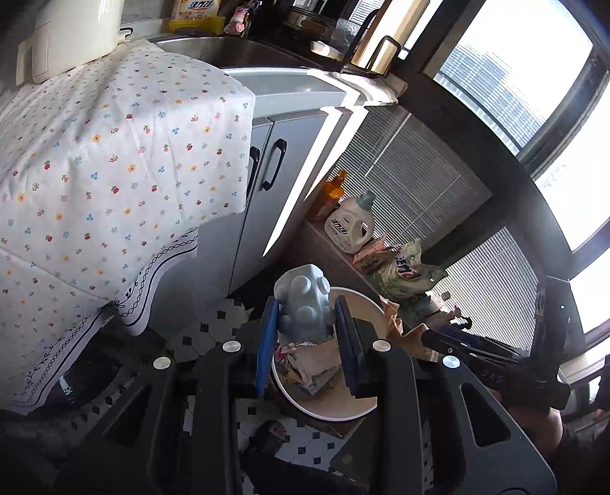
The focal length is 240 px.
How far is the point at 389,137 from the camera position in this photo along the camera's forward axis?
2.137 feet

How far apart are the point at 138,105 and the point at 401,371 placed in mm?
268

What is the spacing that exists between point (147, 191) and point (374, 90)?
503mm

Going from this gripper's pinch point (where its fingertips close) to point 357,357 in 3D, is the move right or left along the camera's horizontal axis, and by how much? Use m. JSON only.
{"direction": "right", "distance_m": 0.018}

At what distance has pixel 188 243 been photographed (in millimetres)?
361

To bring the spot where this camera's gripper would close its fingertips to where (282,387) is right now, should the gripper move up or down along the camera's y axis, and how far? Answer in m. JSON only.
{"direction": "down", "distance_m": 0.171}

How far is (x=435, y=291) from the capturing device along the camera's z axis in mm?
801

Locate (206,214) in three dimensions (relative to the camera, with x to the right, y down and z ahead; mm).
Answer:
(-135, -41, 304)

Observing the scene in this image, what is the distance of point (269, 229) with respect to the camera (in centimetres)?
68.1

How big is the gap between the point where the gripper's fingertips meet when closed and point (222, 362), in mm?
69

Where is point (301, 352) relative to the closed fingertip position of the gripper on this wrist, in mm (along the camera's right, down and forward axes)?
(-6, 213, 364)

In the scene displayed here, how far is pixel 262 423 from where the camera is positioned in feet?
2.470

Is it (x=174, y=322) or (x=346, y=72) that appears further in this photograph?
(x=174, y=322)

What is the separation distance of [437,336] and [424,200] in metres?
0.614

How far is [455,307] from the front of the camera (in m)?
0.708

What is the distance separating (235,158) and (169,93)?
0.119 m

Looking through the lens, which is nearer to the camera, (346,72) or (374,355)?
(374,355)

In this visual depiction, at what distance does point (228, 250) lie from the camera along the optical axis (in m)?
0.575

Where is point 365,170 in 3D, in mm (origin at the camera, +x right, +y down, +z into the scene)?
(210, -255, 769)

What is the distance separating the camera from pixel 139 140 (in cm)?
15.3

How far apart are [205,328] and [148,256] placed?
765mm

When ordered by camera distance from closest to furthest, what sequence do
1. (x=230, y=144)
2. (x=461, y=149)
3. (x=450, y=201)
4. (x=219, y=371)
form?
(x=219, y=371) → (x=230, y=144) → (x=461, y=149) → (x=450, y=201)

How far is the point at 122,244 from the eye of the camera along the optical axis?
0.199 metres

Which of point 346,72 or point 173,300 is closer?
point 346,72

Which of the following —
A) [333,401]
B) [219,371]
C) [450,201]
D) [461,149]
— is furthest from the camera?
[450,201]

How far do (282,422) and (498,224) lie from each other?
3.598ft

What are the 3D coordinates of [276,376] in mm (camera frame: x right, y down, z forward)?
(-40, 191, 297)
